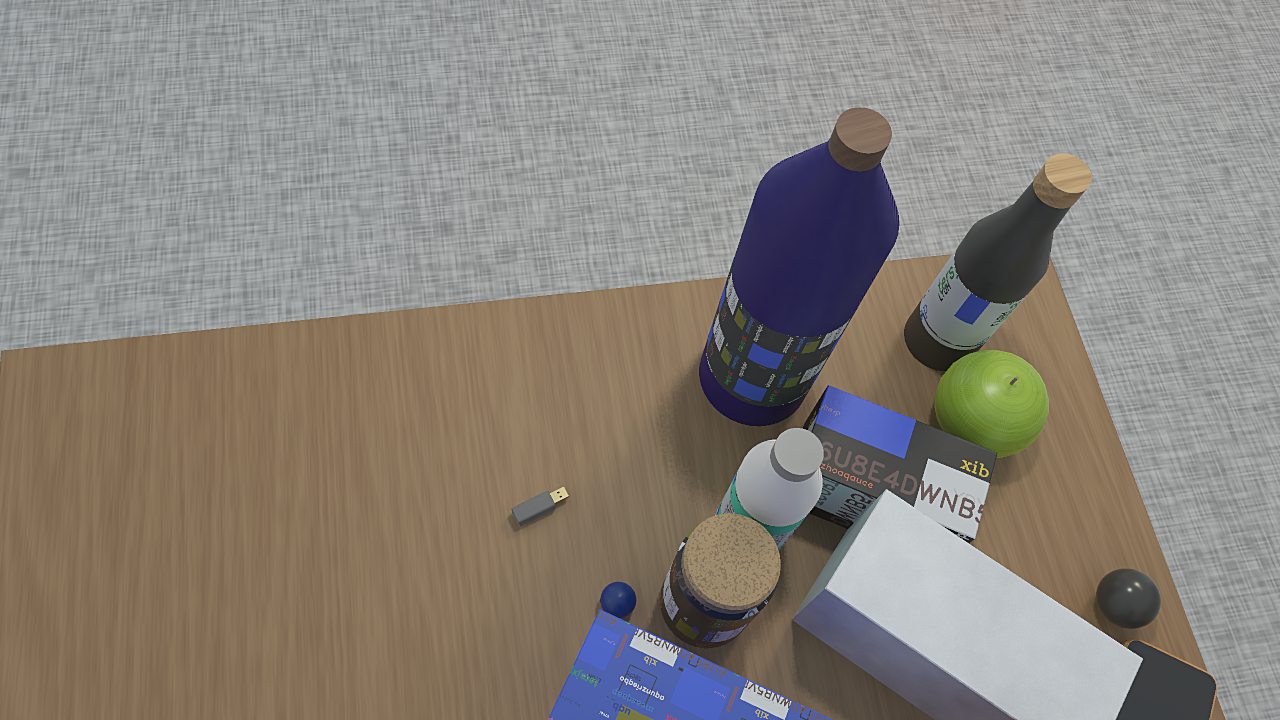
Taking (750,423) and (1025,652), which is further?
(750,423)

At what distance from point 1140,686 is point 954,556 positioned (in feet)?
0.64

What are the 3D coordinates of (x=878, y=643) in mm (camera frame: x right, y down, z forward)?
(155, 184, 677)

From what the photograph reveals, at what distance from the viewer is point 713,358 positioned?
0.77 m

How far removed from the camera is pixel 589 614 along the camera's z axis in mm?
736

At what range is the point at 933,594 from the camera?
0.66m

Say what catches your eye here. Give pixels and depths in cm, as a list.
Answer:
- box (959,626): 65.6 cm

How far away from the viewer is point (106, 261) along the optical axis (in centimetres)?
149.6

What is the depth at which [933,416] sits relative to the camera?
826 millimetres

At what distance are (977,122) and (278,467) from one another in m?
1.38

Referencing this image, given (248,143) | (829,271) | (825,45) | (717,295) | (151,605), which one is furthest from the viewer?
(825,45)

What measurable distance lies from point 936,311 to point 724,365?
17.4cm

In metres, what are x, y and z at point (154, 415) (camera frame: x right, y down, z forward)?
(-0.359, 0.041, 0.770)

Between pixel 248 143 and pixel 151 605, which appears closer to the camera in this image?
pixel 151 605

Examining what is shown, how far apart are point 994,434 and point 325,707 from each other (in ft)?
1.66

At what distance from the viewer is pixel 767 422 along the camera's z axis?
804mm

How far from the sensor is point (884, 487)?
71.5cm

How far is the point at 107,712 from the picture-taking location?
2.234 ft
